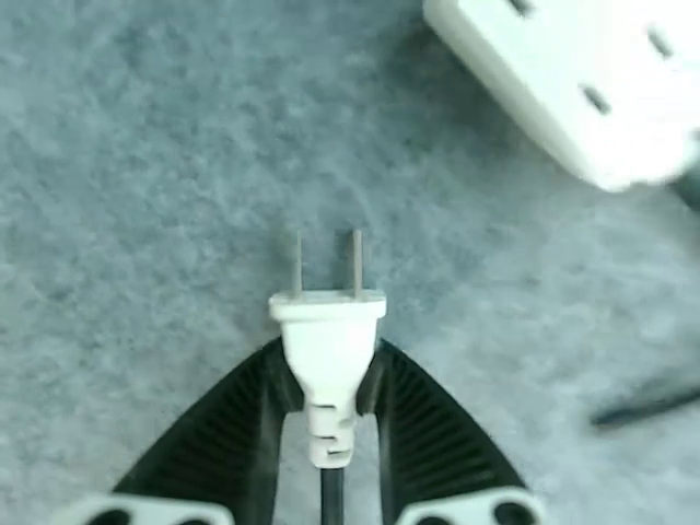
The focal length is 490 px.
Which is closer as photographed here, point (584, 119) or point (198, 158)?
point (584, 119)

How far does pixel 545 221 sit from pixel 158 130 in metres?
0.083

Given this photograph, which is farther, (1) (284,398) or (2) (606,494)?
(2) (606,494)

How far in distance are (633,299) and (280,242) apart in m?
0.082

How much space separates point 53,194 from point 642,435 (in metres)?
0.153

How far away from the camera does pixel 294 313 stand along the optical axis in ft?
0.328

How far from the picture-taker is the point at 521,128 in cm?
9.9

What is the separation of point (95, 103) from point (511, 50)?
78 mm

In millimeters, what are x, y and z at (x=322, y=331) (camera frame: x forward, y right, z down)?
(102, -8, 14)

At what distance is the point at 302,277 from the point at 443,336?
3.7cm

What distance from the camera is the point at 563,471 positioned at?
0.135 meters

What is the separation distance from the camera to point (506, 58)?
3.00 inches

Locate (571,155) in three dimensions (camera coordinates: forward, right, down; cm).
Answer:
(8.5, 3.6, -1.9)

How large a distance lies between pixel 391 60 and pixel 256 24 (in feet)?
0.085

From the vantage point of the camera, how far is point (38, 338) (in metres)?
0.118

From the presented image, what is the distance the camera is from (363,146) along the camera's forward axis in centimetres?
10.1

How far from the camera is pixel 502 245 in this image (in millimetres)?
110

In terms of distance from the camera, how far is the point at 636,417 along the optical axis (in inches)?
4.91

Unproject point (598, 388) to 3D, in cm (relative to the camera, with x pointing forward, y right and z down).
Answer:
(12.4, 5.9, 3.1)

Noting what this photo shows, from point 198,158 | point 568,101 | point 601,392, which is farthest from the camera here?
point 601,392

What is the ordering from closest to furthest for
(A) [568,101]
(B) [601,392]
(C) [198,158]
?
(A) [568,101], (C) [198,158], (B) [601,392]

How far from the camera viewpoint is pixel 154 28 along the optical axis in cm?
9.2

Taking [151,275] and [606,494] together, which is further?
[606,494]
